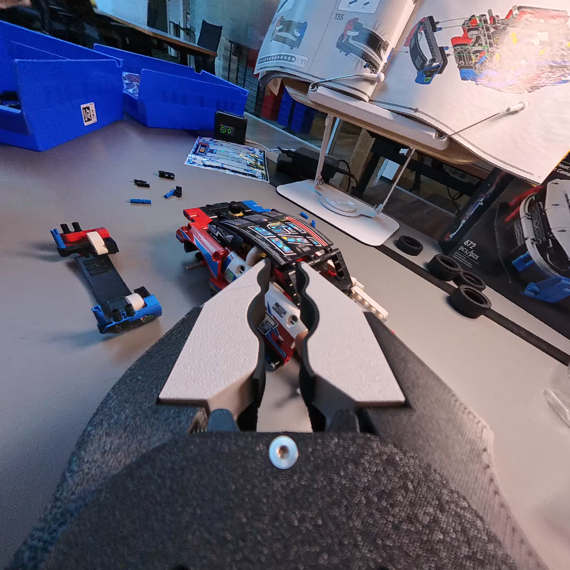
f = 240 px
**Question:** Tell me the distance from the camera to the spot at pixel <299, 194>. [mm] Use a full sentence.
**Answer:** The camera sees the spot at pixel <299, 194> at a depth of 467 millimeters.

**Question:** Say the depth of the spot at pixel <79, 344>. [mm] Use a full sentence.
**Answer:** In this image, the depth of the spot at pixel <79, 344> is roughly 169 millimeters.

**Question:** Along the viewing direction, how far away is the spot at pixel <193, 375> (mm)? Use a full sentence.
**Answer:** Measured from the camera, the spot at pixel <193, 375> is 69 millimeters away.

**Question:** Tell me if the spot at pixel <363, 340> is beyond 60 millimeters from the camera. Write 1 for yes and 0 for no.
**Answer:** 1

